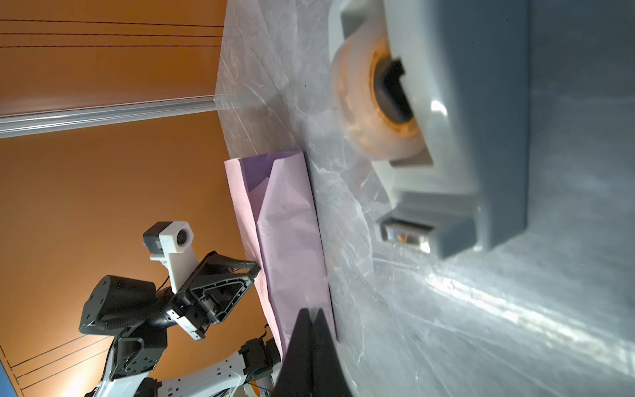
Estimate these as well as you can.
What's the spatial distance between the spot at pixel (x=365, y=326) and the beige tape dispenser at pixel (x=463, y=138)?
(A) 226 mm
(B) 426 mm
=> (A) 226 mm
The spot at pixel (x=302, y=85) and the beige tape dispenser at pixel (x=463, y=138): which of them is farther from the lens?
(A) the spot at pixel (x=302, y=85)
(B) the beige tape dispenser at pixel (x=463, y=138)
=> (A) the spot at pixel (x=302, y=85)
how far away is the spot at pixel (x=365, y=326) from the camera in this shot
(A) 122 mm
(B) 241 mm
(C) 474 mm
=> (B) 241 mm
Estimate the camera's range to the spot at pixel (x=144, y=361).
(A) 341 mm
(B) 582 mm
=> (A) 341 mm
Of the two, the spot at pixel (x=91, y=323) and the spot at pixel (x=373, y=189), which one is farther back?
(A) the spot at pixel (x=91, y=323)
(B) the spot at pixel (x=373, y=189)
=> (A) the spot at pixel (x=91, y=323)
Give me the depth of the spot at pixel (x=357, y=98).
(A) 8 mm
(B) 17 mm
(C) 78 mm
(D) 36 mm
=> (C) 78 mm
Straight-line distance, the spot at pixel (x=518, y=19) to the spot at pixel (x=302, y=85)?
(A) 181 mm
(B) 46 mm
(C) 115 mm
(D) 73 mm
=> (A) 181 mm
